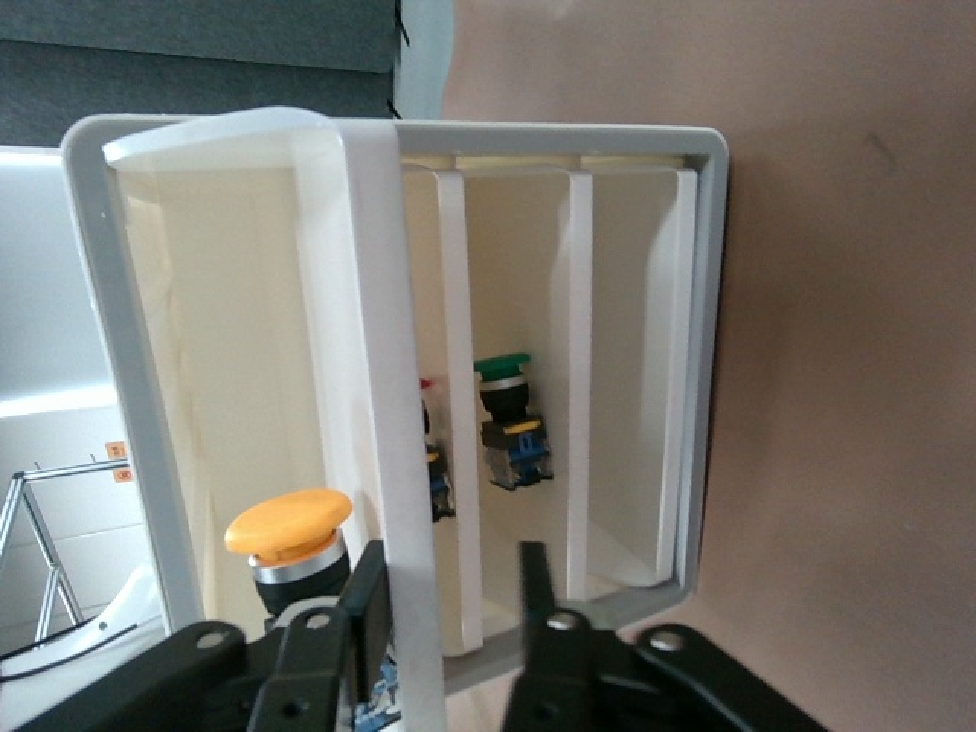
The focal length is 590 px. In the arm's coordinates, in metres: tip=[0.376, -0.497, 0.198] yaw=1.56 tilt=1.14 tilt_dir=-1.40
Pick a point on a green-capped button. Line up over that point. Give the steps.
Green-capped button: pixel (510, 420)
Spot straight below the gripper: (904, 460)
Gap right in the picture ≈ -0.165 m
Gap up in the picture ≈ -0.015 m (measured parallel to the ground, though from here the point appears above the landing spot)
Picture right, in the arm's axes = (cos(yaw), sin(yaw)) = (cos(1.56), sin(1.56)) = (0.011, 1.000)
Picture up, in the arm's axes = (-sin(yaw), cos(yaw)) = (-1.000, 0.011)
Move = gap right × picture right + gap up × picture up = -0.165 × (0.011, 1.000) + (-0.015) × (-1.000, 0.011) = (0.013, -0.165) m
Target = tip + move = (0.376, -0.497) + (0.013, -0.165) = (0.389, -0.662) m
Length of the move = √(0.013² + (-0.165)²) = 0.166 m
Lined up before the move (within 0.02 m)? 0.166 ≥ 0.02, so no
